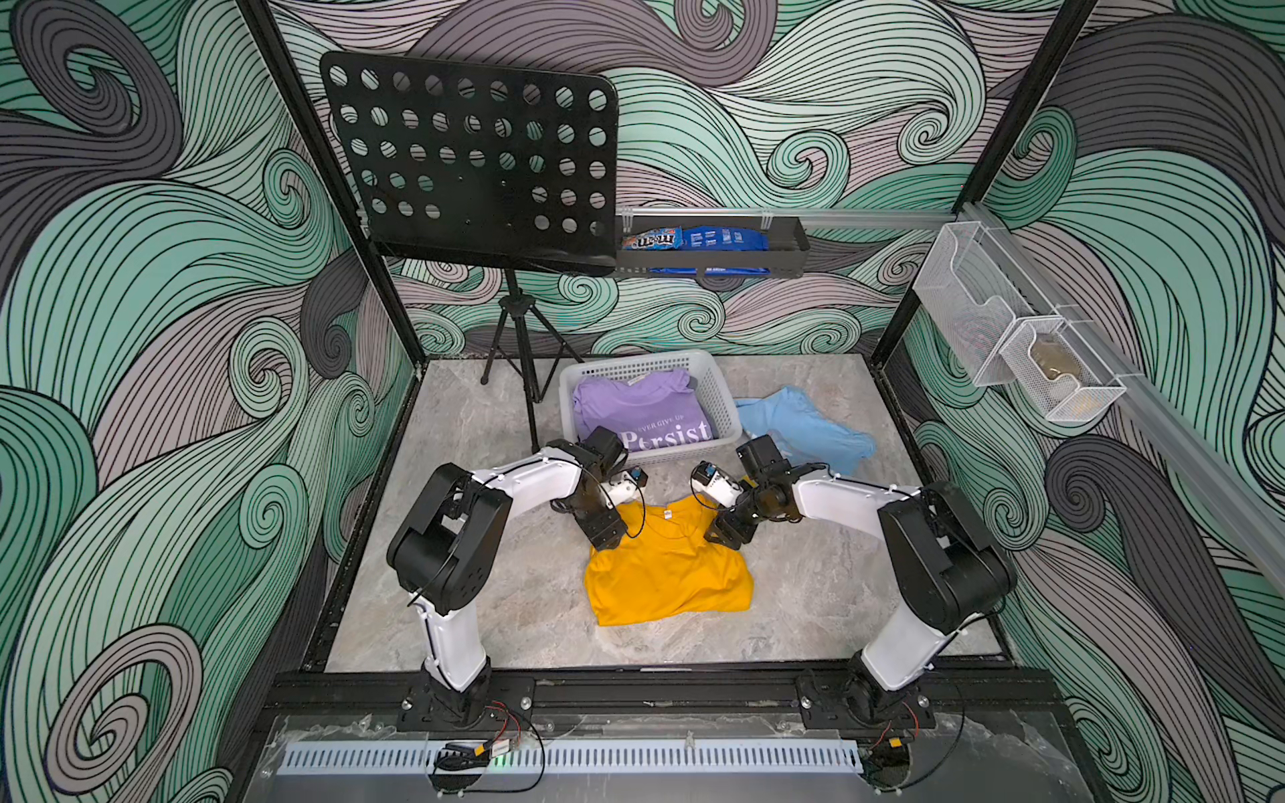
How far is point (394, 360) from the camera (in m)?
1.164
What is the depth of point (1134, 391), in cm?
62.6
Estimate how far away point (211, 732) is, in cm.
65.2
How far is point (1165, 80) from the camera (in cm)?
59.9
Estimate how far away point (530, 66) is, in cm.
79.4
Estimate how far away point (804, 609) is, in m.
0.846
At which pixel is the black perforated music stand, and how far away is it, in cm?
(514, 170), 69.3 cm
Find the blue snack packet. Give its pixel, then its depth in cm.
(702, 238), 94.5 cm
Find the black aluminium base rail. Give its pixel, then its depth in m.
(296, 700), 0.756 m
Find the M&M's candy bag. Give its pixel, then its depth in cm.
(654, 239), 93.1 cm
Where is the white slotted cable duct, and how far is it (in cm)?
(301, 759), 70.3 cm
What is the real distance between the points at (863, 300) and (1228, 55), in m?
0.644
